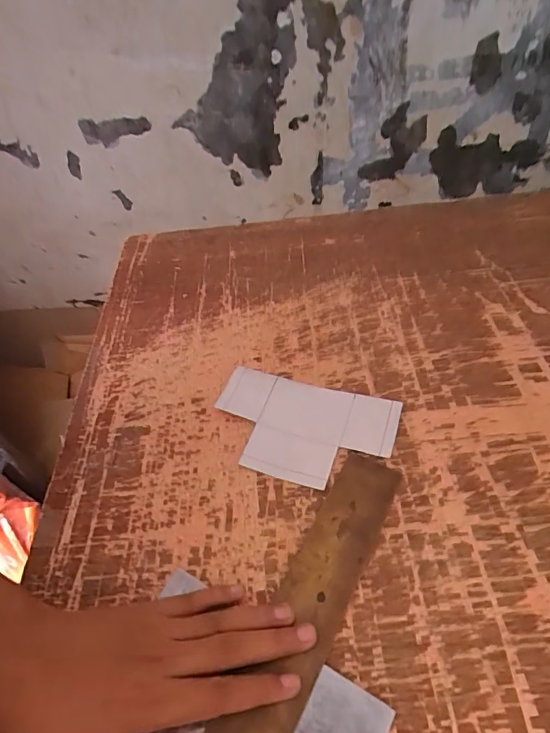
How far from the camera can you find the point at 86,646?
0.878ft

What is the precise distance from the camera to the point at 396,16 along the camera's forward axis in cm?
79.7

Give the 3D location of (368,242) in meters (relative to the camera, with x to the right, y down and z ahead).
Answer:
(0.131, -0.174, 0.616)

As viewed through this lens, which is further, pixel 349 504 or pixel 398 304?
pixel 398 304

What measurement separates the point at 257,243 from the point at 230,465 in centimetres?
36.2

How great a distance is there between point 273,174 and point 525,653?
0.953 m

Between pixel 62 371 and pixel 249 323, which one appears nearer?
pixel 249 323

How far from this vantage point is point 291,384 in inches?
17.66

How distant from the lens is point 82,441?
0.426 meters

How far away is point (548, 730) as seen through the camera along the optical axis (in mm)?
259

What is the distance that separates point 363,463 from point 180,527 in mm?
163

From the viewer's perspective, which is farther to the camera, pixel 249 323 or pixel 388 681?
pixel 249 323

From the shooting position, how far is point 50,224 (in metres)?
1.069

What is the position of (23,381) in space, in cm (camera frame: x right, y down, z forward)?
(-76.3, 4.4, 133.8)

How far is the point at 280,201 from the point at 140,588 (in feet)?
2.931

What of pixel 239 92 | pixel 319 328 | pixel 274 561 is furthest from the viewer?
pixel 239 92

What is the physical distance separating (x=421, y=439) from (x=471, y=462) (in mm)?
44

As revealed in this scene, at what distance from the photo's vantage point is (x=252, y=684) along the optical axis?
0.879 ft

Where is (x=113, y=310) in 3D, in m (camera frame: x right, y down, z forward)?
(-0.202, -0.070, 0.551)

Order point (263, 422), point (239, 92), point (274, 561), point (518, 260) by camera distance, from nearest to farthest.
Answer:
point (274, 561) < point (263, 422) < point (518, 260) < point (239, 92)

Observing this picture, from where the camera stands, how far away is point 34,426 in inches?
53.27

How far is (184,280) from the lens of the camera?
23.01 inches

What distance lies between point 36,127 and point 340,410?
36.05 inches
